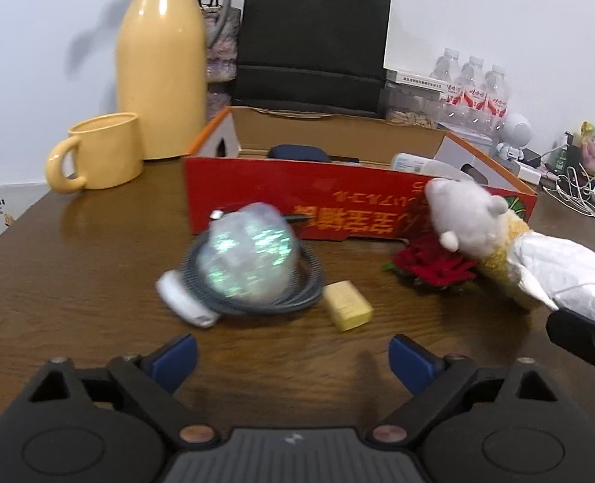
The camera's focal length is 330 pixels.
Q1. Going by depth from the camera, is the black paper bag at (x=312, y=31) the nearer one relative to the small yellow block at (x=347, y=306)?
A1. no

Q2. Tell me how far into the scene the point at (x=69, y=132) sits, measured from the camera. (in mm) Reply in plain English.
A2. From the viewpoint of this photo, the point at (x=69, y=132) is 303 millimeters away.

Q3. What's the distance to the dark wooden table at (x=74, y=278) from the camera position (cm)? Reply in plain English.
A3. Looking through the camera, the dark wooden table at (x=74, y=278) is about 21.1 centimeters away.

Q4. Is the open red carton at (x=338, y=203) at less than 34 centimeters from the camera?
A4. yes

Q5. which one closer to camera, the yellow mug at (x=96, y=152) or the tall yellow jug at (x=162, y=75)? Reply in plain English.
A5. Looking at the yellow mug at (x=96, y=152) and the tall yellow jug at (x=162, y=75), the camera sits closer to the yellow mug.

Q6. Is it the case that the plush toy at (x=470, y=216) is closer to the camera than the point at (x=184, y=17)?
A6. yes

